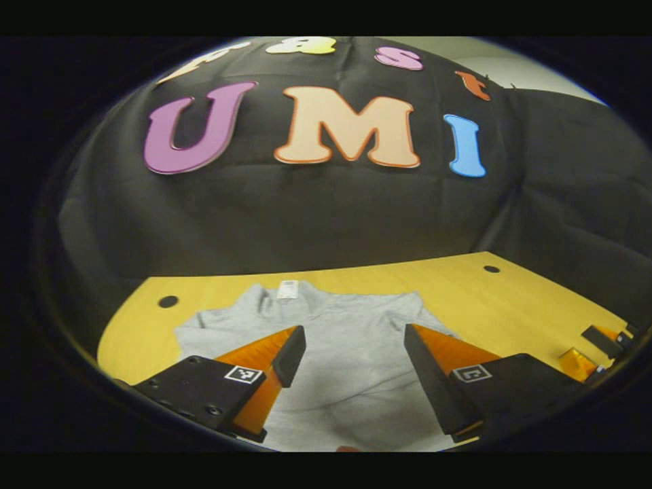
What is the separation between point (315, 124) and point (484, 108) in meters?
0.568

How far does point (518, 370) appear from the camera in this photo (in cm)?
4.8

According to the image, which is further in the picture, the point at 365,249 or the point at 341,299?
the point at 365,249

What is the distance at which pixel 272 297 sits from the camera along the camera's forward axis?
1.349 ft

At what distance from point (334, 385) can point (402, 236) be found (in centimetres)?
48.0

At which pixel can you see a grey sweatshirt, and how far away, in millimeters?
(343, 360), 248 millimeters

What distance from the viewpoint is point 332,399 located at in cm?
18.7

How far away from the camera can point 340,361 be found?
0.246 m

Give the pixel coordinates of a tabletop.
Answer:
(168, 301)

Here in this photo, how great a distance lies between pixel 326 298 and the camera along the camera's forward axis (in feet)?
1.343

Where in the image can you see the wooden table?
(507,299)

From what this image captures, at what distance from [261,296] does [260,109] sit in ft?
1.491

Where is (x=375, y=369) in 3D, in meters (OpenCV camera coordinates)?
(0.057, 0.181, 0.228)

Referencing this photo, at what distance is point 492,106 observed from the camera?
1.380ft

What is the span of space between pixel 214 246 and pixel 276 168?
253 millimetres

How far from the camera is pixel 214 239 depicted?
475 mm

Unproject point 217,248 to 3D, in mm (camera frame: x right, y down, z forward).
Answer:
(-266, 9, 485)

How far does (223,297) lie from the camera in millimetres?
420

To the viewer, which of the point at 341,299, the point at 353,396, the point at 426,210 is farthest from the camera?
the point at 426,210

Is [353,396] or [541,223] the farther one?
[541,223]
